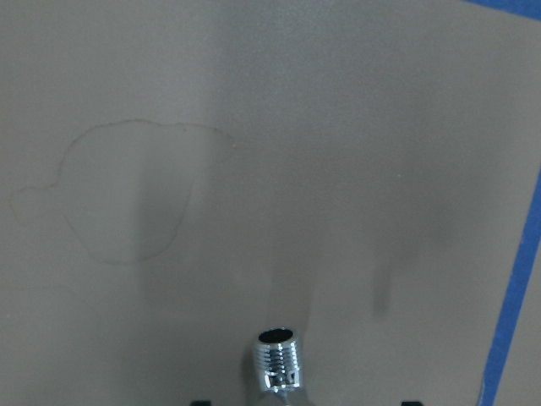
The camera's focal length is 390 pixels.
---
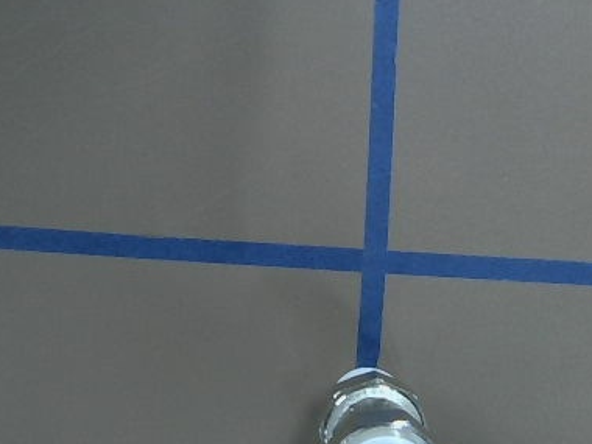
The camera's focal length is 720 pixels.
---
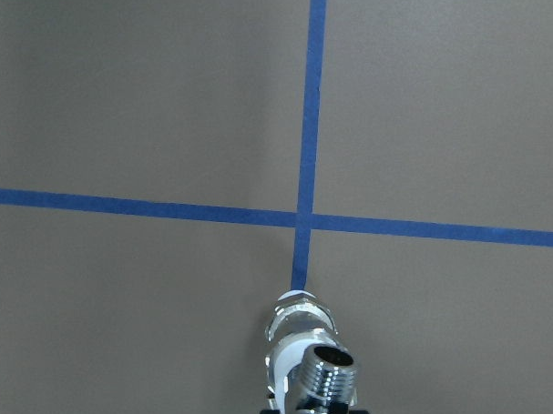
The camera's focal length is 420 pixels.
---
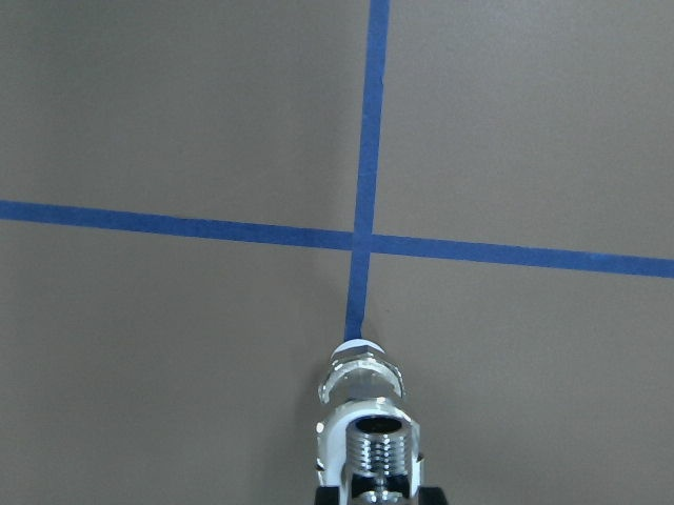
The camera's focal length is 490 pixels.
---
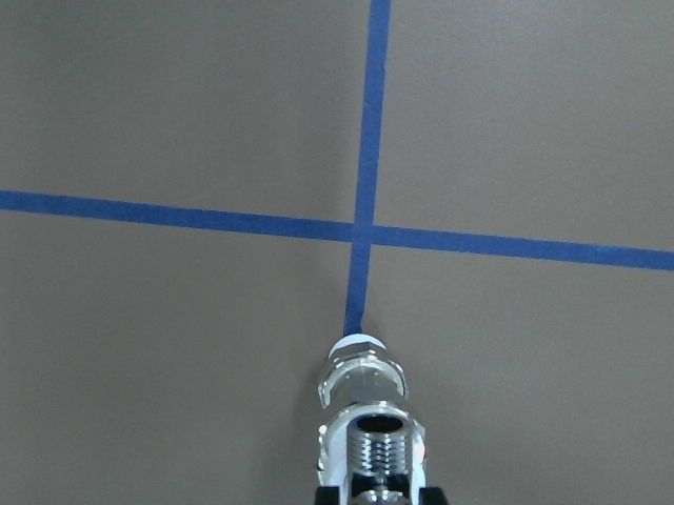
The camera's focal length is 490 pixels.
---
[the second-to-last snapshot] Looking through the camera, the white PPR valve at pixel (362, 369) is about 8.2 in away.
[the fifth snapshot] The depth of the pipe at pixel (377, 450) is 6.1 in.
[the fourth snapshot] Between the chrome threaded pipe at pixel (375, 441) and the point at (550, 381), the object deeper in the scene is the point at (550, 381).
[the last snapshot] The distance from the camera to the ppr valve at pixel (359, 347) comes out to 9.8 in.
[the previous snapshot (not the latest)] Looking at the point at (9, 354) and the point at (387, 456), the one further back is the point at (9, 354).
